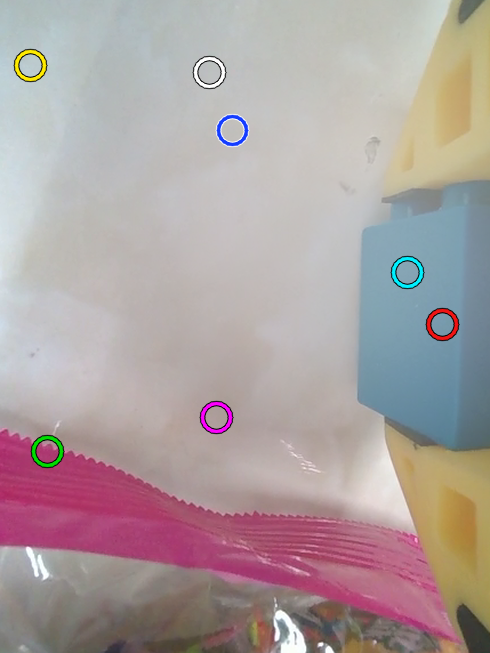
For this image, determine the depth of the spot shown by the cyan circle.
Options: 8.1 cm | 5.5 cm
8.1 cm
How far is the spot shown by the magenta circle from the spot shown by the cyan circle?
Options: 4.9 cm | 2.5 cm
4.9 cm
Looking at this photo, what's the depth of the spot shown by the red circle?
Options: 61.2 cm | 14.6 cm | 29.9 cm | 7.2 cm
7.2 cm
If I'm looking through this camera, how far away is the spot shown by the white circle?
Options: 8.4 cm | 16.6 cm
8.4 cm
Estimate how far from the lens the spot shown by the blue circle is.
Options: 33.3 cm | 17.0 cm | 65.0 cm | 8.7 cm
8.7 cm
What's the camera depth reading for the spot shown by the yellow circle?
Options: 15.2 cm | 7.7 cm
7.7 cm
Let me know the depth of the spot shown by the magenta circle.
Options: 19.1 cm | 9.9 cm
9.9 cm
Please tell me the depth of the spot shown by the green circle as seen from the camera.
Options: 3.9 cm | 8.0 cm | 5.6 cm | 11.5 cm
8.0 cm
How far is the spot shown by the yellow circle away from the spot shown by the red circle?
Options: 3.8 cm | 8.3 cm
8.3 cm
